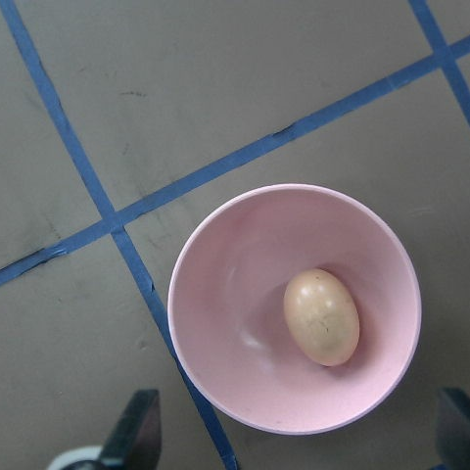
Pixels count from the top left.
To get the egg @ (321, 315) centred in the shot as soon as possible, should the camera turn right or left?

Right.

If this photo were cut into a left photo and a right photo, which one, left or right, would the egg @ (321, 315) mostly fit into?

Right.

